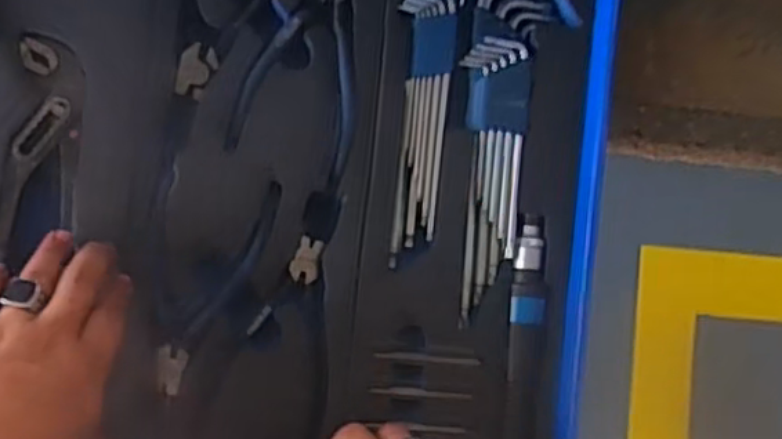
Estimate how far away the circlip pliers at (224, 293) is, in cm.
52.8
